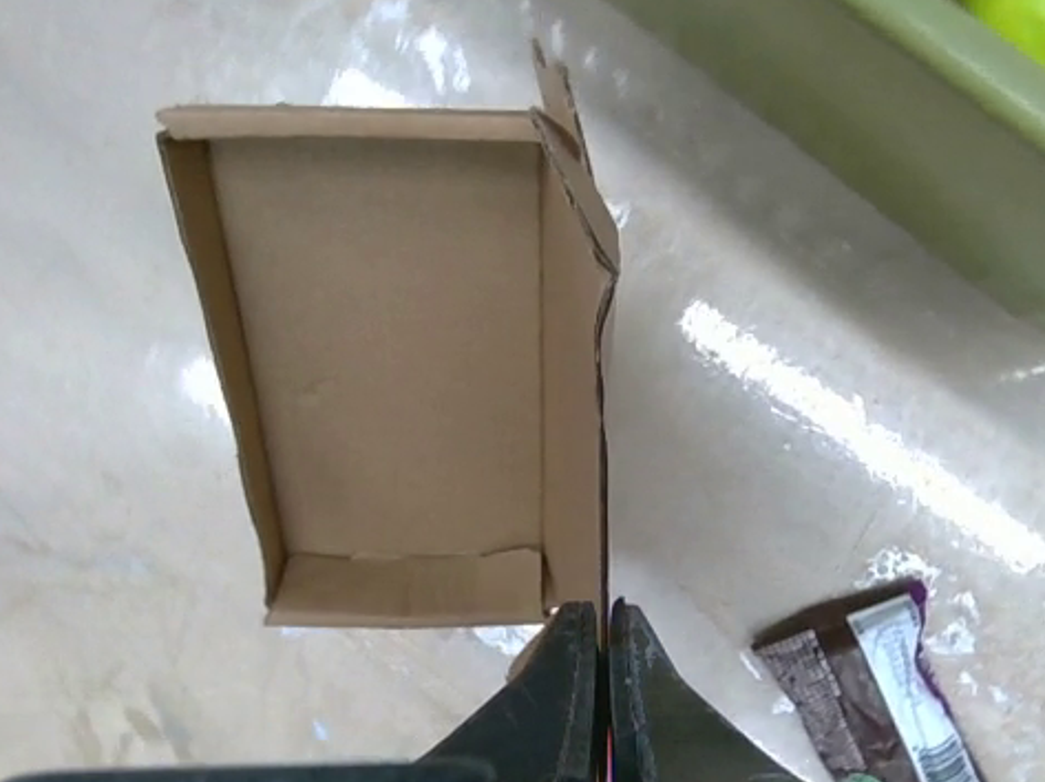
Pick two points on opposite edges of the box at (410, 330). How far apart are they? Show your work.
True size ≈ 13.2 cm
Endpoints: (375, 111), (458, 624)
Apparent size = √((458 − 375)² + (624 − 111)²) = 520 px
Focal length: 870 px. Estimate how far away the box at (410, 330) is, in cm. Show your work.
Distance = focal length × true size / apparent size = 870 × 13.2 / 520 = 22.1 cm
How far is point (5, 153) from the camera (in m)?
0.324
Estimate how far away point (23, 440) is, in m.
0.337
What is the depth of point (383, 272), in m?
0.214
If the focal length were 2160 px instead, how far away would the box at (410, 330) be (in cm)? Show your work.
Distance = focal length × true size / apparent size = 2160 × 13.2 / 520 = 54.8 cm
